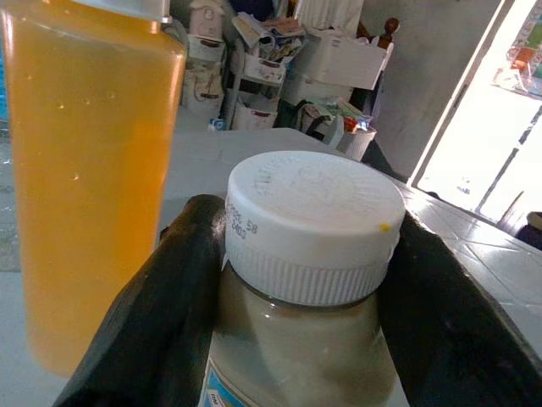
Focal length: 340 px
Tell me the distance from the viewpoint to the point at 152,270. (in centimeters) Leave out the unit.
6.1
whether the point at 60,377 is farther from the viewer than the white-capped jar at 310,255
Yep
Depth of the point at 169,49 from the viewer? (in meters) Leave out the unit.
0.105
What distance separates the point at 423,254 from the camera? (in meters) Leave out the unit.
0.068
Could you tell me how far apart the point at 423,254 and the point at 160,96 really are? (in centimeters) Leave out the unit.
8.9
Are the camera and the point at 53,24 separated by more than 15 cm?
Nope
